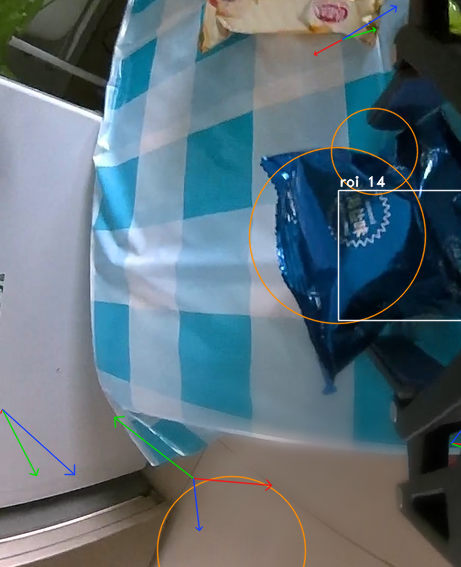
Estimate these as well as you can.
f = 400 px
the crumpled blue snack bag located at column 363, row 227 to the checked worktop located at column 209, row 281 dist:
12.0 cm.
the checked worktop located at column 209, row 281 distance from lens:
22.1 cm.
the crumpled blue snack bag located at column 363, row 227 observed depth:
11.5 cm.
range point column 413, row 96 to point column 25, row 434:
49.3 cm.
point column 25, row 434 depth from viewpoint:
40.6 cm.
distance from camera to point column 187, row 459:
61.5 cm.
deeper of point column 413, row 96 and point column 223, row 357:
Point column 223, row 357.
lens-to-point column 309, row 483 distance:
48.8 cm.
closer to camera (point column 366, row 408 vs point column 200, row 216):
Point column 366, row 408.
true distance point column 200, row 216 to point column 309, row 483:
42.5 cm.
